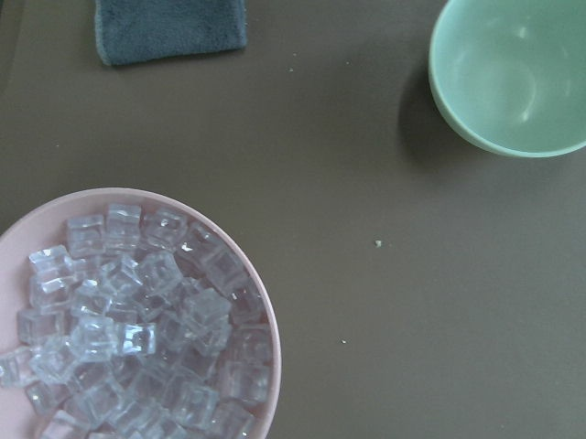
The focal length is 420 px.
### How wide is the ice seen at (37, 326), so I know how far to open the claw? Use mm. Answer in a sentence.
To grasp the ice seen at (37, 326), the gripper must open about 21 mm.

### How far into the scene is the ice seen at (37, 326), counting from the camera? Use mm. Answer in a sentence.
Seen from the camera, the ice seen at (37, 326) lies at a depth of 288 mm.

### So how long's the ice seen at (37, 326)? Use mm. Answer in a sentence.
Judging from the image, the ice seen at (37, 326) is about 31 mm long.

